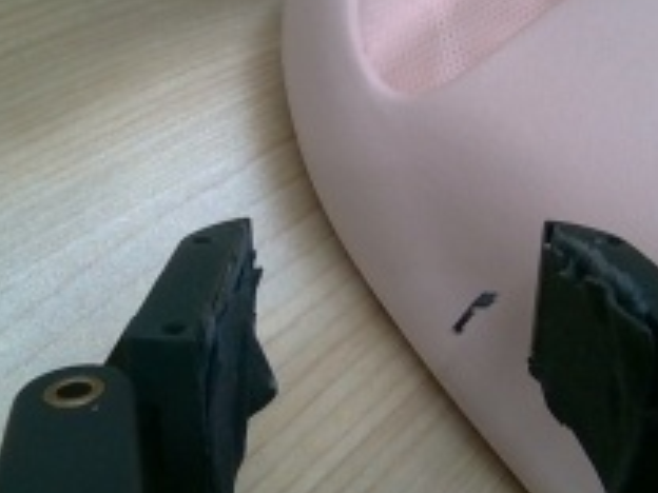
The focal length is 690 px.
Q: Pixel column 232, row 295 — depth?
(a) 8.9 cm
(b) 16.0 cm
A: (a)
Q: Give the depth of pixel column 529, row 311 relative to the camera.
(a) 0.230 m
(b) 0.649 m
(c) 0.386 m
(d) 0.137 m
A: (d)
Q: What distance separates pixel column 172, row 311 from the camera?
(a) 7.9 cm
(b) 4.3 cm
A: (a)
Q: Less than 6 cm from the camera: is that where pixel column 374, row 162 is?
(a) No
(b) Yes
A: (a)
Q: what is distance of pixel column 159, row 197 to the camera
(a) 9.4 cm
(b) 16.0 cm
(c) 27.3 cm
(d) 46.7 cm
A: (b)
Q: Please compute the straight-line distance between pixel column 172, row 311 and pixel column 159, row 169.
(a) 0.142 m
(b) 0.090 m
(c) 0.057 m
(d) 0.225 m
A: (b)
